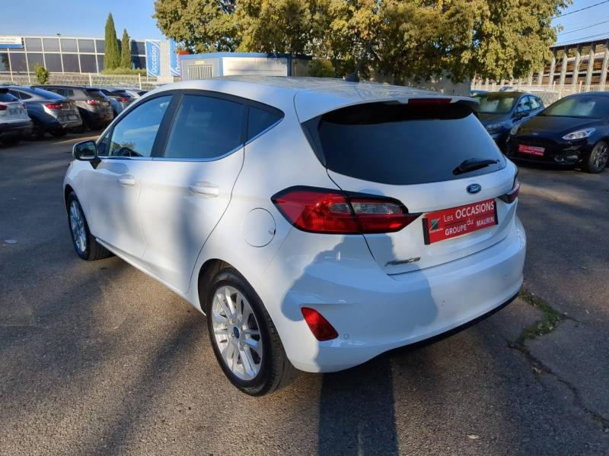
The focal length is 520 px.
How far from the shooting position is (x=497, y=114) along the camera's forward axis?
12883 mm

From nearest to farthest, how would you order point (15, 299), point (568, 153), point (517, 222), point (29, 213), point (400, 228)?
point (400, 228) → point (517, 222) → point (15, 299) → point (29, 213) → point (568, 153)

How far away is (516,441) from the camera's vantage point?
8.25 ft

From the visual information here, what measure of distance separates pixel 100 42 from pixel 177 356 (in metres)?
68.2

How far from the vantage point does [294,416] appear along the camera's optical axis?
273 cm

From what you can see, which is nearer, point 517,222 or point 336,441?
point 336,441

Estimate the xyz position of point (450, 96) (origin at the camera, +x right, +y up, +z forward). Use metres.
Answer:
(0.84, 0.76, 2.97)

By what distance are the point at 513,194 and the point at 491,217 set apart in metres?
0.33

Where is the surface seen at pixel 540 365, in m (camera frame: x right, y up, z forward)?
(1.45, -0.85, 3.18)

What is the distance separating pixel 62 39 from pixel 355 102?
6859 centimetres

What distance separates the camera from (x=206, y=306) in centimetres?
310

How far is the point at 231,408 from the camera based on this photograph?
2789 millimetres

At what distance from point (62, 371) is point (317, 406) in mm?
1558

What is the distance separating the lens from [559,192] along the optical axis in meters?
8.27

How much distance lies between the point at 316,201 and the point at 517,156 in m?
9.14

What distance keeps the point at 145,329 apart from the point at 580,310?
3238 millimetres

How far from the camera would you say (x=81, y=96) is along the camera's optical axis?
18.8 m

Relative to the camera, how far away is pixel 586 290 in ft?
14.1

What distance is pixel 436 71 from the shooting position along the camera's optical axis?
58.0 feet

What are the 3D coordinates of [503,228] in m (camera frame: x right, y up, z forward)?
(1.14, 0.00, 2.97)

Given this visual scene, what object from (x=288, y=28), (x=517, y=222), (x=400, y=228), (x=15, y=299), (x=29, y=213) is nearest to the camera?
(x=400, y=228)

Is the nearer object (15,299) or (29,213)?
(15,299)
